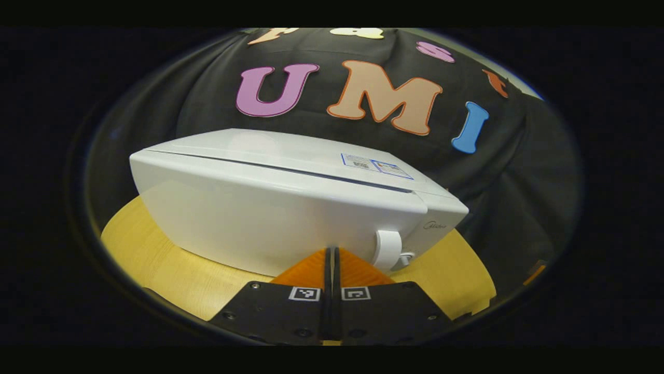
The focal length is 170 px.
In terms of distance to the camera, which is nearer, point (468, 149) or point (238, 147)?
point (238, 147)

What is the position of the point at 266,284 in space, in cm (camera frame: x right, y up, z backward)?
(-3.5, -5.8, -7.1)

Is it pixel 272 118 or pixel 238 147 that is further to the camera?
pixel 272 118

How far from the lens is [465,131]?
452 mm

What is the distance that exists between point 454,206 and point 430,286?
0.918ft

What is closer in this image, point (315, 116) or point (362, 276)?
point (362, 276)

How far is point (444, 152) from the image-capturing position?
1.773ft

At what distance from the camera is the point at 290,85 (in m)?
0.451

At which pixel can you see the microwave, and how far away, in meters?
(280, 208), 0.114 meters

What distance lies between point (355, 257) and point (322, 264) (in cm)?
2.7

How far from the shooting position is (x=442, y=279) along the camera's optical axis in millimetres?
284

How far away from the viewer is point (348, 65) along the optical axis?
1.305ft

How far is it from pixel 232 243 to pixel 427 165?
692 millimetres

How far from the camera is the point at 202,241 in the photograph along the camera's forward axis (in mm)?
152

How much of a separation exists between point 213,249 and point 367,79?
2.058 feet

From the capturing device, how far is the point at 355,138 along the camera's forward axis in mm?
546

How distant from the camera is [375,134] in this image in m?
0.535

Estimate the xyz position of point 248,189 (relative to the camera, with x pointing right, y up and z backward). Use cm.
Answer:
(-5.7, 0.0, -10.4)
